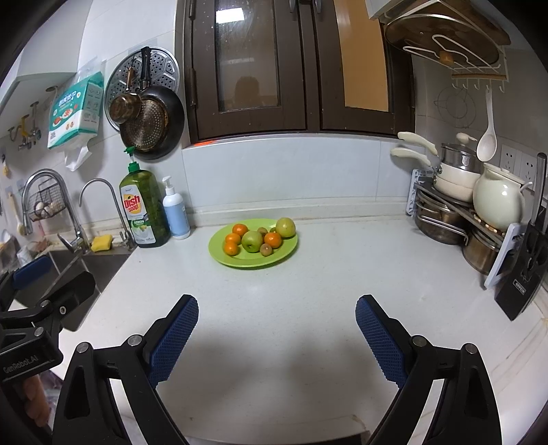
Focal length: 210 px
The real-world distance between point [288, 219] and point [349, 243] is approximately 17.0 centimeters.
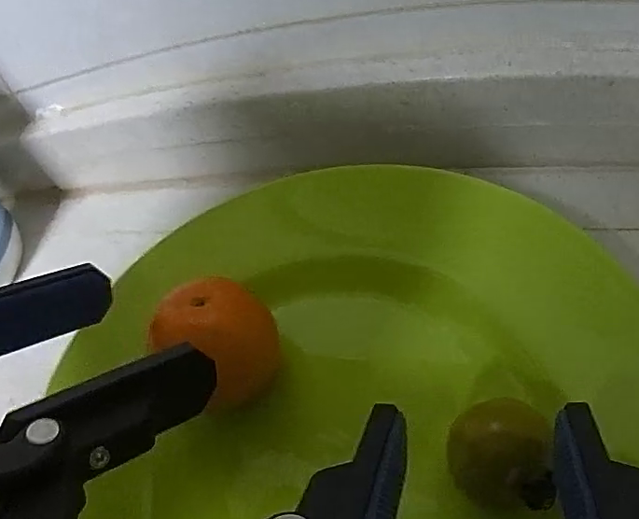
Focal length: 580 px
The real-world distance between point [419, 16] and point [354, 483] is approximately 15.1 centimeters.
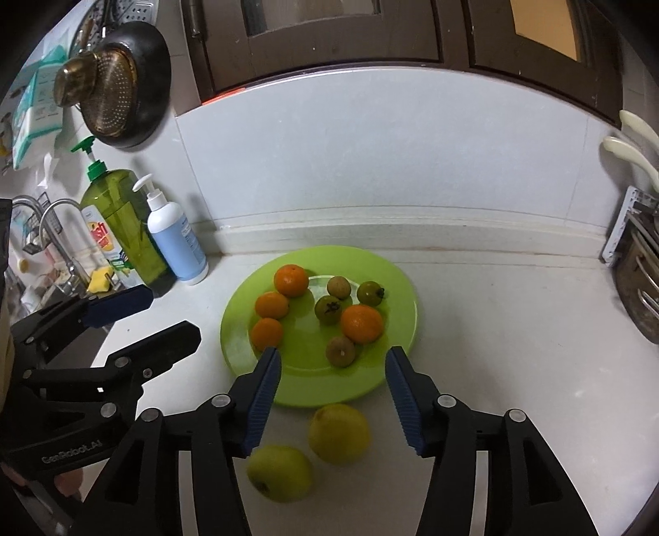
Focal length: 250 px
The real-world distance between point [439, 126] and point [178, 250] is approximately 38.7 centimeters.
